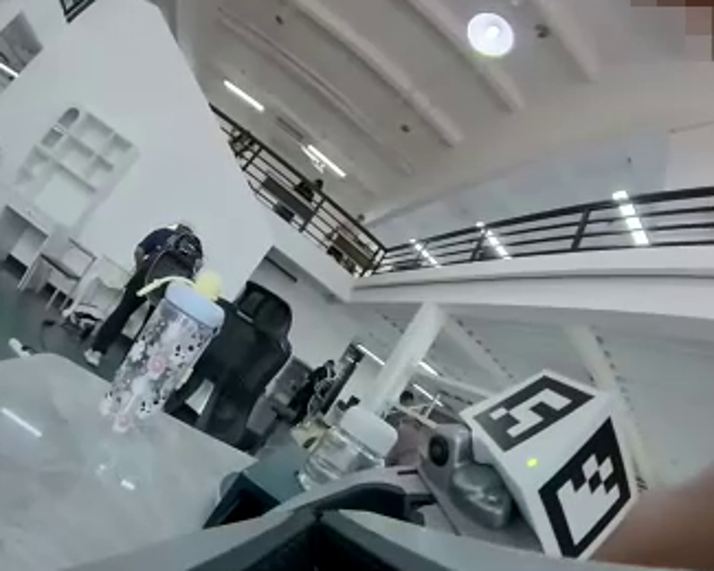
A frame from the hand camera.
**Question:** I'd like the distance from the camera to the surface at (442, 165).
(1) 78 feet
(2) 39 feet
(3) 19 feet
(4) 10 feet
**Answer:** 3

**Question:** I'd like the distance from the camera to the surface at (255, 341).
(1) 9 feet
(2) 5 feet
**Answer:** 2

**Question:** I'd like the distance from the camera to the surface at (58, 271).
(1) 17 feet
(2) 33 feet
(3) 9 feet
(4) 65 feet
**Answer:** 3

